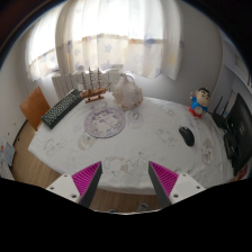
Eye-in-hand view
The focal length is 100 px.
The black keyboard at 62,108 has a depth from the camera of 51.3 cm.
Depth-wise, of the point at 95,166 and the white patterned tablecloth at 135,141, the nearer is the point at 95,166.
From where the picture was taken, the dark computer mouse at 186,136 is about 44.8 cm away.
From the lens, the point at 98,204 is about 80.3 cm away.
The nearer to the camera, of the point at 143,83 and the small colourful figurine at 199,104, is the small colourful figurine at 199,104.
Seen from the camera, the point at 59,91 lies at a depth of 95.7 cm.
